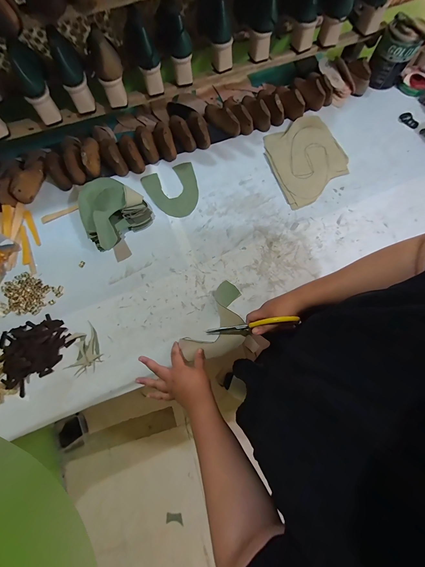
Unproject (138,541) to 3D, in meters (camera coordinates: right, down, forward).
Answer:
(-0.355, 1.238, 1.115)

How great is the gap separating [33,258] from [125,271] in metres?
0.263

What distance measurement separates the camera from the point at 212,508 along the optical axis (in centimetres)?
35.4

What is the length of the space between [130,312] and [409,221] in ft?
2.580

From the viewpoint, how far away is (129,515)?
112.7 cm

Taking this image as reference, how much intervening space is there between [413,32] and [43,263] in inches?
46.78

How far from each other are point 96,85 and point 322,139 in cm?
64.9

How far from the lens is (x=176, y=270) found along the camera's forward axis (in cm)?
61.2

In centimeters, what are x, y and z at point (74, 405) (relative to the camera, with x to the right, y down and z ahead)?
(-30.6, 27.1, 51.6)

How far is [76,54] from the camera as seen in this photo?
0.571 metres

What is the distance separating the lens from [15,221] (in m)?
0.651

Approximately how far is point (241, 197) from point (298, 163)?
0.646ft

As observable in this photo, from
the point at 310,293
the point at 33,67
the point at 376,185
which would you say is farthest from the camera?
the point at 376,185

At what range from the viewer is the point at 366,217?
643 mm

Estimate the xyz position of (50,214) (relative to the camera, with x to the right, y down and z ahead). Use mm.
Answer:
(-468, -199, 671)

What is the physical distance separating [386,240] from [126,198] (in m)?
0.706

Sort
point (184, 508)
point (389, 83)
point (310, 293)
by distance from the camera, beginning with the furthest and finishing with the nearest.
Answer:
1. point (184, 508)
2. point (389, 83)
3. point (310, 293)

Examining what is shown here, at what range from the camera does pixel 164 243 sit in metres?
0.632

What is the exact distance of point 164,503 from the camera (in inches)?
45.87

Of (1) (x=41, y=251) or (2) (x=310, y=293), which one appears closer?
(2) (x=310, y=293)

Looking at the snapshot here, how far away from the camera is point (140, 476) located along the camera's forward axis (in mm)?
1176

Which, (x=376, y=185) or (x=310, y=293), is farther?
(x=376, y=185)

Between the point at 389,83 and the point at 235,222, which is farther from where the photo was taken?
the point at 389,83
